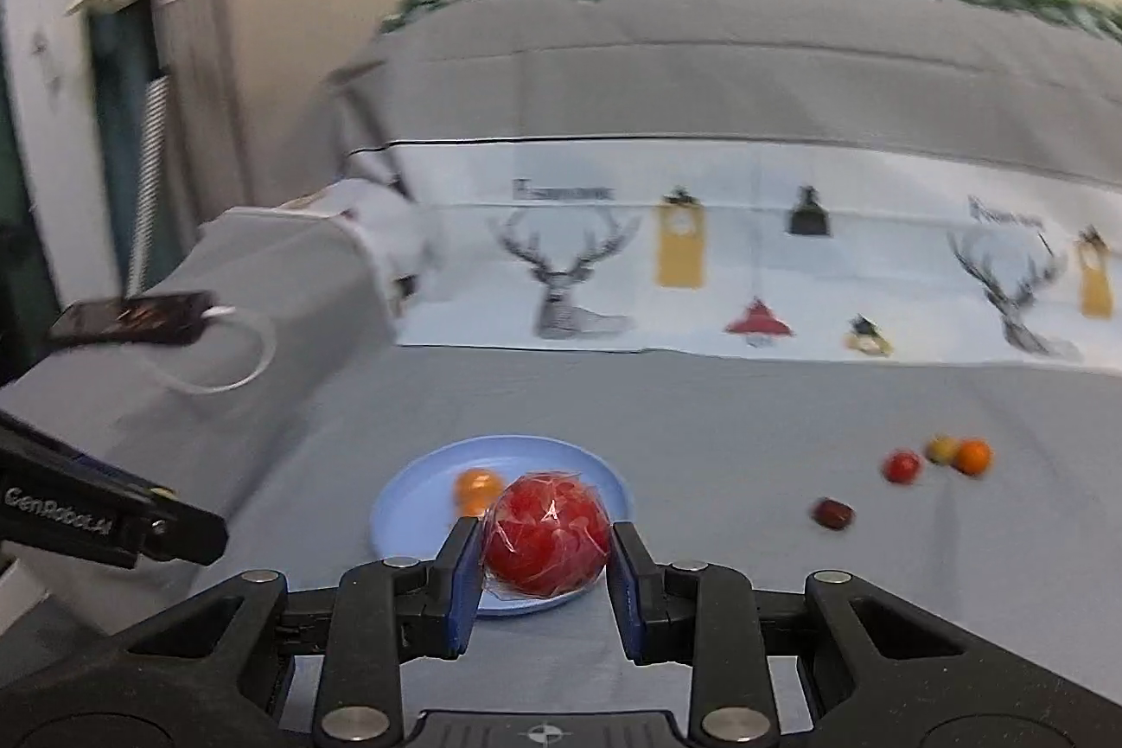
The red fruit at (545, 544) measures 3 cm across.
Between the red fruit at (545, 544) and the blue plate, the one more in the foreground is the red fruit.
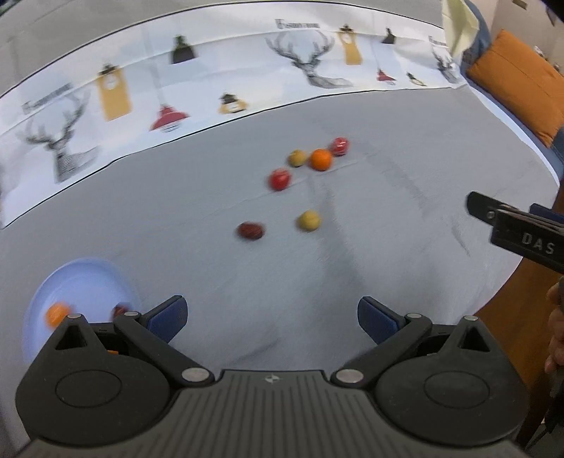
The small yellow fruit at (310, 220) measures 3 cm across.
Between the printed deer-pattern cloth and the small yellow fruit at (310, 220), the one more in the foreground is the small yellow fruit.
